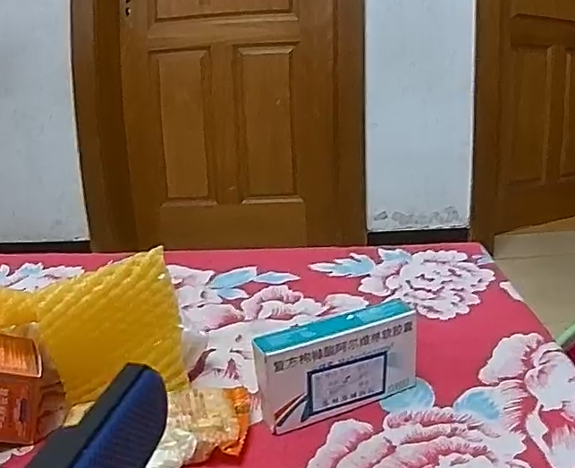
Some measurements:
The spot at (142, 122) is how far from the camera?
Approx. 76in
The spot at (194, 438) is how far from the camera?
Approx. 10in
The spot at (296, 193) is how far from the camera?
Approx. 78in
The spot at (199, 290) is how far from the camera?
Approx. 18in
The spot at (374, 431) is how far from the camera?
Approx. 10in
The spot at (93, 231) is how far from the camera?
Approx. 74in
